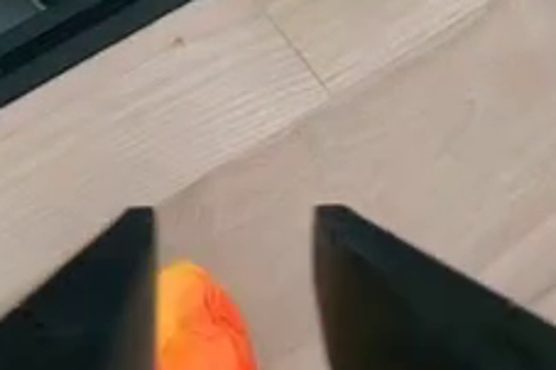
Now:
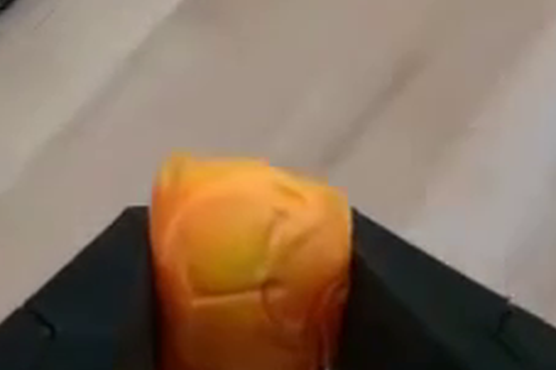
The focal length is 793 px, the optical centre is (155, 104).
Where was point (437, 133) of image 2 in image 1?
out of view
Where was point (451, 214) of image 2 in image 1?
out of view
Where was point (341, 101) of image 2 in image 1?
out of view
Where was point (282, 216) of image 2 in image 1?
moved
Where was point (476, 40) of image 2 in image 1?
out of view
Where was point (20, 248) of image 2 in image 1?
[342, 168]
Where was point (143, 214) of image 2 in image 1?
on the gripper
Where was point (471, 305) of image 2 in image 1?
on the gripper
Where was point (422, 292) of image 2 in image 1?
on the gripper
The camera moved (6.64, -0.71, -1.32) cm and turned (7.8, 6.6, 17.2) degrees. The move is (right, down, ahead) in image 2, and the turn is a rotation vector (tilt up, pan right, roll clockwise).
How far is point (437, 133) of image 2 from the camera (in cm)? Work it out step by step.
Same point in image 1: out of view, so can't triangulate
Estimated depth: about 21.9 cm
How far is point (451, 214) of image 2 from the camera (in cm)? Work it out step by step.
Same point in image 1: out of view, so can't triangulate
Estimated depth: about 20.7 cm
